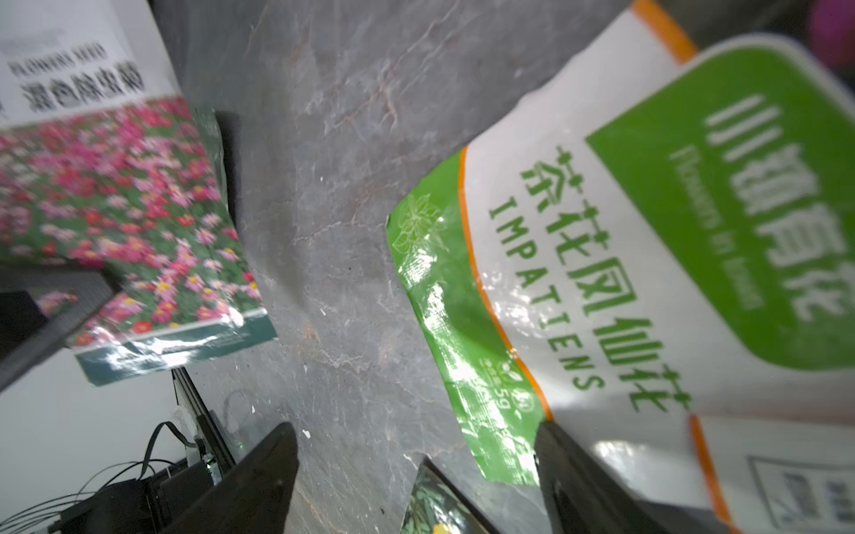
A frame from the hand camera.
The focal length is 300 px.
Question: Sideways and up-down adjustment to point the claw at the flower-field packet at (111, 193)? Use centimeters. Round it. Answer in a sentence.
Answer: The sideways and vertical offset from the gripper's axis to the flower-field packet at (111, 193) is 15 cm left and 5 cm up.

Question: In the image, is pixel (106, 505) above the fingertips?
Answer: No.

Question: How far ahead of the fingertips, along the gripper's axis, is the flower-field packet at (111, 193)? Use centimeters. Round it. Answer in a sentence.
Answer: The along-axis distance from the fingertips to the flower-field packet at (111, 193) works out to 8 cm.

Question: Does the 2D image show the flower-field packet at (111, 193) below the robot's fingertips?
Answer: No.

